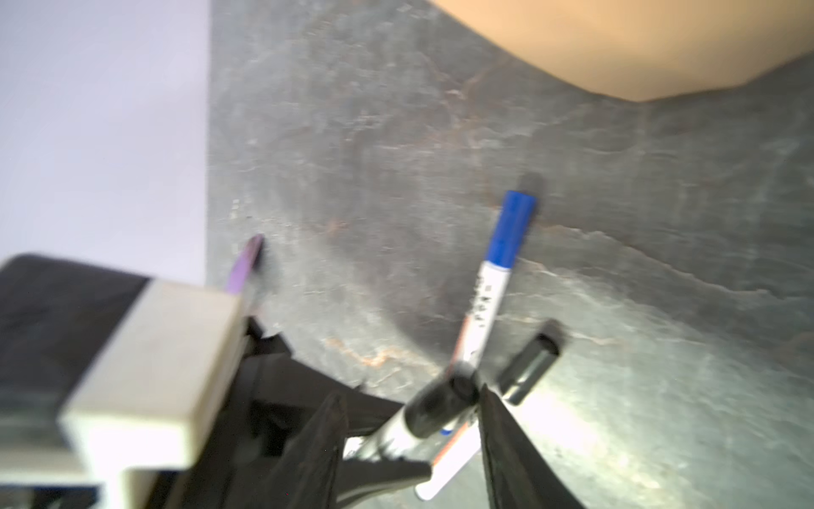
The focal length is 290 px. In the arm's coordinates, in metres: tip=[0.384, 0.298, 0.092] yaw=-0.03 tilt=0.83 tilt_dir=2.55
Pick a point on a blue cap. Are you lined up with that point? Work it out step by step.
Blue cap: pixel (518, 204)
Spot straight below the gripper: (446, 382)
Error right in the image ≈ 0.009 m
Error up in the image ≈ 0.066 m
Image right, in the arm's axes = (cos(yaw), sin(yaw)) = (cos(-0.03), sin(-0.03)) = (1.000, -0.030)
Image up, in the arm's axes = (-sin(yaw), cos(yaw)) = (0.030, 1.000)
Move = error right × image right + error up × image up = 0.009 × (1.000, -0.030) + 0.066 × (0.030, 1.000) = (0.011, 0.066) m
Target = tip + move = (0.384, 0.298) + (0.011, 0.066) = (0.395, 0.364) m
Length of the move = √(0.011² + 0.066²) = 0.067 m
Lined up (within 0.02 m)? 0.067 ≥ 0.02, so no
